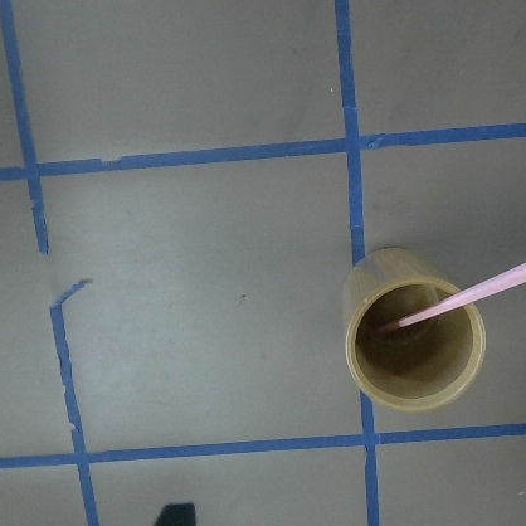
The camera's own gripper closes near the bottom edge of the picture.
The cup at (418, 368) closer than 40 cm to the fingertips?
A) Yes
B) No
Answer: A
